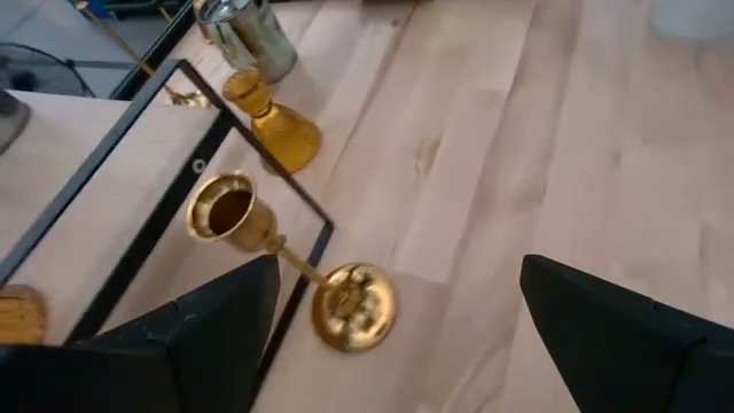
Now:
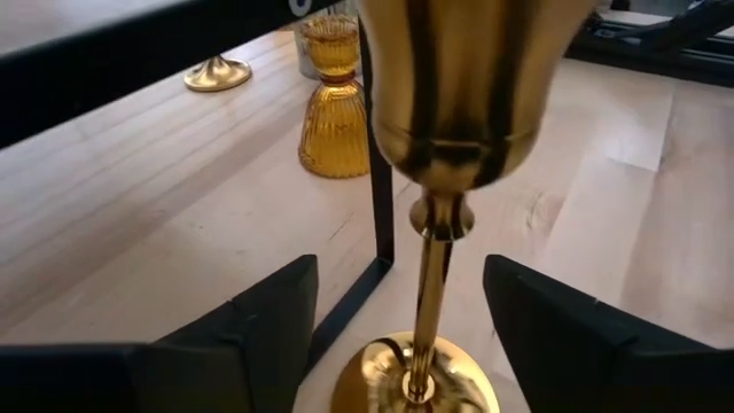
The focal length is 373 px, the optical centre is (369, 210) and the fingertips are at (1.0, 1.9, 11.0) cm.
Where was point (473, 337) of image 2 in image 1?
[383, 254]
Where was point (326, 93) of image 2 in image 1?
[259, 123]
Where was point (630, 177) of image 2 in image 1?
[488, 102]
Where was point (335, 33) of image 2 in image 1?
[245, 88]
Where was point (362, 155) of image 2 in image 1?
[301, 149]
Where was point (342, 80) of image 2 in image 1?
[265, 111]
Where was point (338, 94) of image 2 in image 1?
[267, 118]
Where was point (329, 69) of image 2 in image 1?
[253, 111]
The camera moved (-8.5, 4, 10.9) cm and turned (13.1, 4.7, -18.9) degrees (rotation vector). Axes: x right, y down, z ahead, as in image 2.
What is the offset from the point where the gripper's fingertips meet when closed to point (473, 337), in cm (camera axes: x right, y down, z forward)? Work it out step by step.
Match in image 1: (383, 254)
Lens distortion: small
With the camera's turn undone = (383, 254) rotated by (-13.1, -4.7, 18.9) degrees = (322, 340)
Disparity in x = 322 - 473 = -151 px
Pixels from centre = 322 - 369 = -47 px
Depth = (focal length * move right - pixels from centre * move ahead) / disparity = (373 * (-8.5) - (-47) * 10.9) / (-151) = (-3170.5 - (-512.3)) / (-151) = -2658.2 / (-151) = 17.6 cm
Right of the camera = (x - centre x) * depth / focal length = (473 - 369) * 17.6 / 373 = 4.9 cm
Down from the camera = (y - centre y) * depth / focal length = (337 - 210) * 17.6 / 373 = 6.0 cm
Offset = (right, down, depth) - fingertips = (4.9, 6.0, 17.6) - (1.0, 1.9, 11.0) = (3.9, 4.1, 6.6) cm
Between the fingers? no
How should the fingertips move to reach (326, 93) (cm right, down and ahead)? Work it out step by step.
Match in image 1: (259, 123)
Lens distortion: small
With the camera's turn undone = (259, 123) rotated by (-13.1, -4.7, 18.9) degrees = (250, 172)
Disparity in y = 172 - 93 = 79 px
Pixels from centre = 172 - 210 = -38 px
Depth = (focal length * move down - pixels from centre * move ahead) / disparity = (373 * 4 - (-38) * 10.9) / 79 = (1492 - (-414.2)) / 79 = 1906.2 / 79 = 24.1 cm
Right of the camera = (x - centre x) * depth / focal length = (326 - 369) * 24.1 / 373 = -2.8 cm
Down from the camera = (y - centre y) * depth / focal length = (93 - 210) * 24.1 / 373 = -7.6 cm
Offset = (right, down, depth) - fingertips = (-2.8, -7.6, 24.1) - (1.0, 1.9, 11.0) = (-3.8, -9.5, 13.1) cm
Between the fingers? no
